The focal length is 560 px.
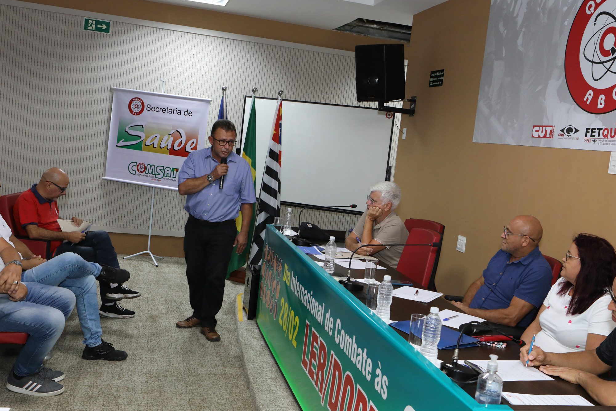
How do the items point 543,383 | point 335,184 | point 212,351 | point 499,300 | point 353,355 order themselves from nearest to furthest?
point 543,383
point 353,355
point 499,300
point 212,351
point 335,184

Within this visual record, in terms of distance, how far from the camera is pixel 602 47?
3085 mm

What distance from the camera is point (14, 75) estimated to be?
6.06 metres

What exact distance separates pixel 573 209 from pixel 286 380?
6.47ft

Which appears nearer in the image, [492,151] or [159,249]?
[492,151]

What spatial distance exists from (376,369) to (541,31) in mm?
2635

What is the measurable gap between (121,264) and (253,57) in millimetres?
2786

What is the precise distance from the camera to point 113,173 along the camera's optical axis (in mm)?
6309

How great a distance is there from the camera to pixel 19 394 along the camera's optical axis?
9.89 feet

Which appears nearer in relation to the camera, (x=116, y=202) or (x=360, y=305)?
(x=360, y=305)

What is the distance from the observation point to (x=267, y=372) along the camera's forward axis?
11.1 ft

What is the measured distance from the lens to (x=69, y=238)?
420 cm

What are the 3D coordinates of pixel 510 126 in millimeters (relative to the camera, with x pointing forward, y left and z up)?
(3830, -1401, 548)

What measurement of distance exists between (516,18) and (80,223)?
12.4 ft

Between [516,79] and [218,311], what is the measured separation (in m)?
2.91

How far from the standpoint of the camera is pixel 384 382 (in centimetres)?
200

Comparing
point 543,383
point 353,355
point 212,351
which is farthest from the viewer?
point 212,351

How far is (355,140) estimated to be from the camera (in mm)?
6374

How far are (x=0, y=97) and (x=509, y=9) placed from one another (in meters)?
5.23

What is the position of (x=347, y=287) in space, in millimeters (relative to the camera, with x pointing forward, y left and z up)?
(2749, -196, -405)

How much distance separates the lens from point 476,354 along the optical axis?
2.09m

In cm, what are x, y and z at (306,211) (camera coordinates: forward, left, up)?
(658, 2, -7)
